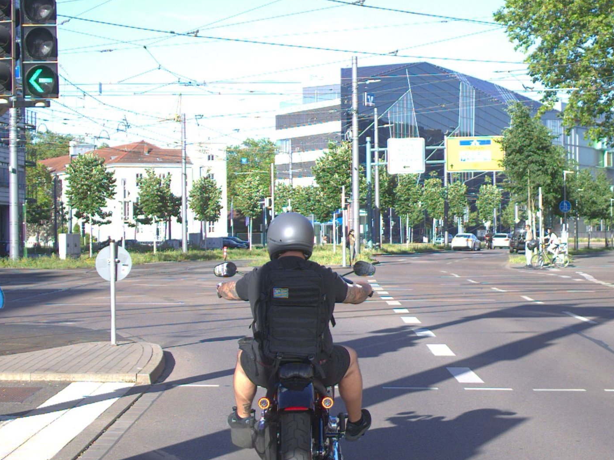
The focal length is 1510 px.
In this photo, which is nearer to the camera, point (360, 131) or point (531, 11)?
point (531, 11)

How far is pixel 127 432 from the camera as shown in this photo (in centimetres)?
1111

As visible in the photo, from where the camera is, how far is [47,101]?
11.1 meters

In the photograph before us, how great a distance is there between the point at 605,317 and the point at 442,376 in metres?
10.2

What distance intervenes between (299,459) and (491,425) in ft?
15.1

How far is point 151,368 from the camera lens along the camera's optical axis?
1487cm

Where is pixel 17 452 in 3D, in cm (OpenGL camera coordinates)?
(-192, -146, -1000)

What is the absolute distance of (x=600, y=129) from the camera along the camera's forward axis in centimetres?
6557

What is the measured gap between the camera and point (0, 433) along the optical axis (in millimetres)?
10858

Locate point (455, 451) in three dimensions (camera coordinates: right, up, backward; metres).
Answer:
(1.02, -1.50, -10.26)

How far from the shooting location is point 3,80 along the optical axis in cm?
1094

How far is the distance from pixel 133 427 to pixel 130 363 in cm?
402

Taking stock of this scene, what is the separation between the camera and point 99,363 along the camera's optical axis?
15152 millimetres

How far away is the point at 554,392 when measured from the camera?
46.5 ft

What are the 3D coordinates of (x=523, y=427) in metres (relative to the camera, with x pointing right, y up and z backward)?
(1.68, -1.53, -11.63)

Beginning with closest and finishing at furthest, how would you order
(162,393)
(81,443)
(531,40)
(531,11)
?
(81,443)
(162,393)
(531,11)
(531,40)

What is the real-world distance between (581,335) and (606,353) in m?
2.95

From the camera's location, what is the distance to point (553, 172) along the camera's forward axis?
235ft

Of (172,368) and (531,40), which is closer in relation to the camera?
(172,368)

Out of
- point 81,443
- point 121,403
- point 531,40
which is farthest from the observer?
point 531,40

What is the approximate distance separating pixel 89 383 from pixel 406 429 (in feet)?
13.0

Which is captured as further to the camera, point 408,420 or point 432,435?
point 408,420

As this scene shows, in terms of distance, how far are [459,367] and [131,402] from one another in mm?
4807
